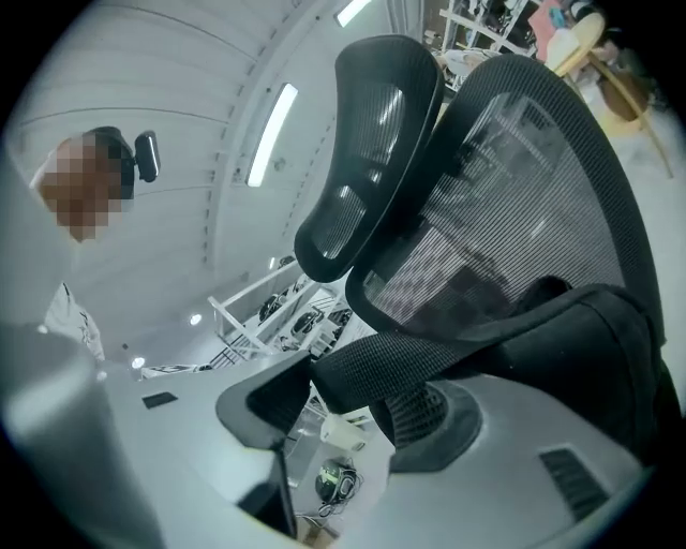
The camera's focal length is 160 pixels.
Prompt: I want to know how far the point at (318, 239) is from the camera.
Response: Its depth is about 28.9cm.

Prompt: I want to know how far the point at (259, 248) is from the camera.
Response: Its depth is about 322.1cm.

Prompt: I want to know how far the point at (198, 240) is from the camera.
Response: Its depth is about 174.0cm.

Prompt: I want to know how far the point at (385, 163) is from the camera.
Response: Its depth is about 16.9cm.

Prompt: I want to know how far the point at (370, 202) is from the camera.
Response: Its depth is about 20.9cm.

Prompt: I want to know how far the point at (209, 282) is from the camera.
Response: Its depth is about 226.1cm.

